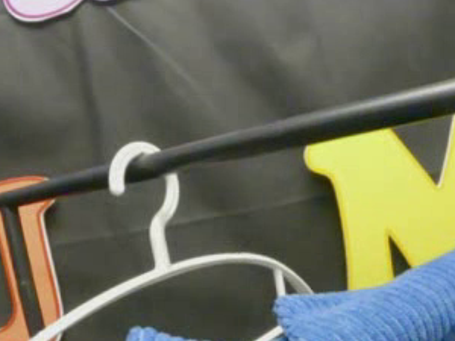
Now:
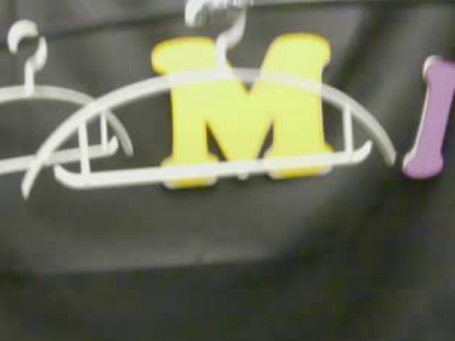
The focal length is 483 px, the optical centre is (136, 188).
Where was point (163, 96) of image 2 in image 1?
[327, 207]
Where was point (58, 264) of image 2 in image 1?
out of view
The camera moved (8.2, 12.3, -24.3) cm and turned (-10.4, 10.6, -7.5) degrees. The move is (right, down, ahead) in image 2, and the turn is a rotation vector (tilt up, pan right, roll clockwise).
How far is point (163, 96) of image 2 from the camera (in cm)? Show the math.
Same point in image 1: (327, 207)
Lens distortion: too large to triangulate
Estimated depth ≈ 80.3 cm
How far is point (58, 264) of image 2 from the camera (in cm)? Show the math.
Same point in image 1: out of view, so can't triangulate
Estimated depth ≈ 85.6 cm
